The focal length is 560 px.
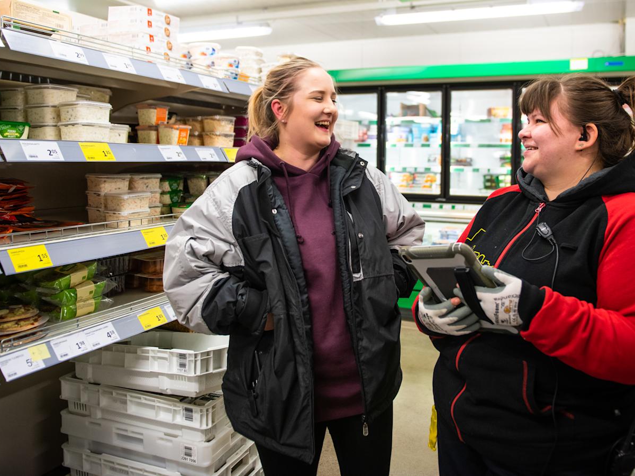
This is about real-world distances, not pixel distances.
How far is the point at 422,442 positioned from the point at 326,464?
0.60m

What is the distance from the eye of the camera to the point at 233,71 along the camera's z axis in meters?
2.99

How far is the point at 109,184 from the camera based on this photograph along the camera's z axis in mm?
2466

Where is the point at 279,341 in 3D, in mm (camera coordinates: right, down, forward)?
(-103, 280, 1529)

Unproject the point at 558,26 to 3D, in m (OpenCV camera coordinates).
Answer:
(2.81, -2.47, 6.41)

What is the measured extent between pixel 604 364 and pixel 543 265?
0.27 metres

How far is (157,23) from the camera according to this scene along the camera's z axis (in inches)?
102

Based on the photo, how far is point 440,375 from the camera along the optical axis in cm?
154

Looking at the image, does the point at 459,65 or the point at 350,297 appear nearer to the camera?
the point at 350,297

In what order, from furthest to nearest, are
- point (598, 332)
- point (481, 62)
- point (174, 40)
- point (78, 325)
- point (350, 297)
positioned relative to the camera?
point (481, 62)
point (174, 40)
point (78, 325)
point (350, 297)
point (598, 332)

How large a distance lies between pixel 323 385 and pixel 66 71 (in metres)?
1.77

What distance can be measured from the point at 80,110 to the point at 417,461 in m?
2.30

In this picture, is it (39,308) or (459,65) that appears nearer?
(39,308)

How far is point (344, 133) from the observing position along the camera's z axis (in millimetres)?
4791

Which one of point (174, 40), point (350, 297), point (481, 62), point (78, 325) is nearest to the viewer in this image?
point (350, 297)

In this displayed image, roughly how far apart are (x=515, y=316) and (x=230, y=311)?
2.43 feet

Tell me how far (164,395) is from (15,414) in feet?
2.22

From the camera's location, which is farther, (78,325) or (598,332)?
(78,325)

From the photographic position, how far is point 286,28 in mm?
7337

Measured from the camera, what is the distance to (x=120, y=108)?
2948 mm

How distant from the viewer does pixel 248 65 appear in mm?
3284

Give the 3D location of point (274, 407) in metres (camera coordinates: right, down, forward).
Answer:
(-0.12, 0.46, 1.53)

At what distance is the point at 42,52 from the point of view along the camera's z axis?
1859mm
